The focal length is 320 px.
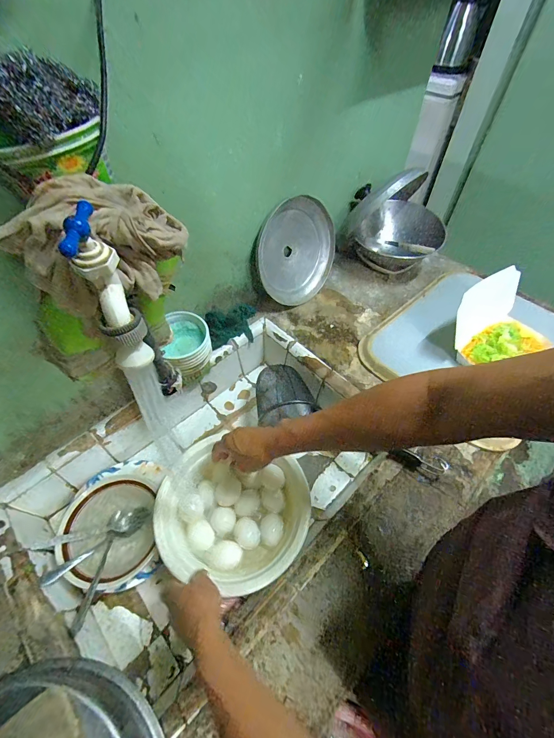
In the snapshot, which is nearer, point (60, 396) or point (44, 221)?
point (44, 221)

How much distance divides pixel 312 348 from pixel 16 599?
24.88 inches

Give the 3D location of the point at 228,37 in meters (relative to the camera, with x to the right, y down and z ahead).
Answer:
(-0.084, -0.582, 0.568)

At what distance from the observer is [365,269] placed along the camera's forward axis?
87.3 centimetres

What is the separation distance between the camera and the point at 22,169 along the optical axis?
0.983ft

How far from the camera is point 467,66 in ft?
4.073

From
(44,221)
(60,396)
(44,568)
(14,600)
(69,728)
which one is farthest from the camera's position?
(60,396)

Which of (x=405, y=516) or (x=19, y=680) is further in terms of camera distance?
(x=405, y=516)

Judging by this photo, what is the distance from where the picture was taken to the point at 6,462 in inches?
21.68

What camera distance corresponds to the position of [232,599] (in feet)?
1.528

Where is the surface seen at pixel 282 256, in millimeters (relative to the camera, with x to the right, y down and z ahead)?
(14, -268, 768)

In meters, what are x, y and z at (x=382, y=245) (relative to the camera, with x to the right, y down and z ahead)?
(0.277, -0.328, 0.856)

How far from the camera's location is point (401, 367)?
2.195 ft

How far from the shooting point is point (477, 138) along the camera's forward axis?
0.877 meters

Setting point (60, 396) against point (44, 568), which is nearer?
point (44, 568)

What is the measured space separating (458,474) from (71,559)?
64.5 centimetres

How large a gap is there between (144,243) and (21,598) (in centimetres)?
51.2

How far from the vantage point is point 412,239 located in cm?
86.9

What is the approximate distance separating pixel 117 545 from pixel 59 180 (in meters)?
0.538

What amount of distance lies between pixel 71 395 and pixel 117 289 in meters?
0.398

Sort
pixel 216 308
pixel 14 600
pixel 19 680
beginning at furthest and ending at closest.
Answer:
1. pixel 216 308
2. pixel 14 600
3. pixel 19 680

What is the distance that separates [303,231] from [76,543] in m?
0.756

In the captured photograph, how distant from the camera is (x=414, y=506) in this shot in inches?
20.38
